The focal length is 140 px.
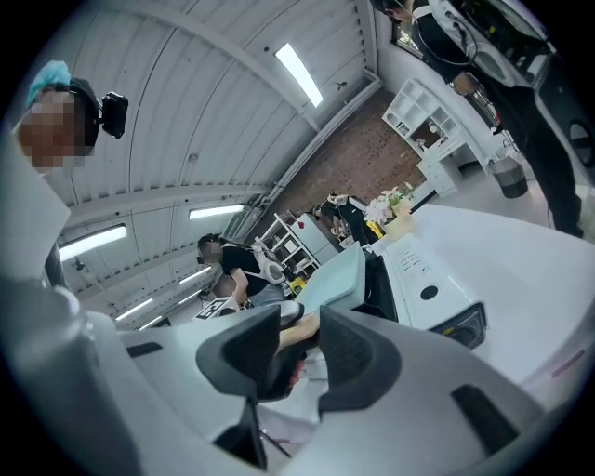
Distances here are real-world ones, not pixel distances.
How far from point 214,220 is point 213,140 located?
215.1 centimetres

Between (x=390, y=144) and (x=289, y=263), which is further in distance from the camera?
(x=289, y=263)

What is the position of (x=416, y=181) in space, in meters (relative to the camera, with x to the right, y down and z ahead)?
(2.546, -1.241, 2.428)

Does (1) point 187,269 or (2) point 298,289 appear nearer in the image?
(2) point 298,289

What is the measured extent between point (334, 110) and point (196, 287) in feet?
22.63

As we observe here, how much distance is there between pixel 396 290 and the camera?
181 mm

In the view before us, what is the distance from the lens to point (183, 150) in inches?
55.92

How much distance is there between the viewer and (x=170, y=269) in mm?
3070

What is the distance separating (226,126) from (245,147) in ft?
2.04

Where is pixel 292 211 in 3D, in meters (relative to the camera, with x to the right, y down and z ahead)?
(-0.230, -0.767, 3.947)

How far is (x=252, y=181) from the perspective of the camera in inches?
127.65

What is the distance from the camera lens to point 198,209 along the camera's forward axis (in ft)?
7.00

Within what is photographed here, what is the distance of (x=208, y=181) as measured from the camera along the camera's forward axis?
89.10 inches

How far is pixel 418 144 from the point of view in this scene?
2045 mm

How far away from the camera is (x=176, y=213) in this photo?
214.4cm

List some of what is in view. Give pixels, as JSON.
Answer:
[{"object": "pan", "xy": [338, 275]}]

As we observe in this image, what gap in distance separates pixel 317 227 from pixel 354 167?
1.65 metres

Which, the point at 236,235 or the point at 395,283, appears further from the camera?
the point at 236,235
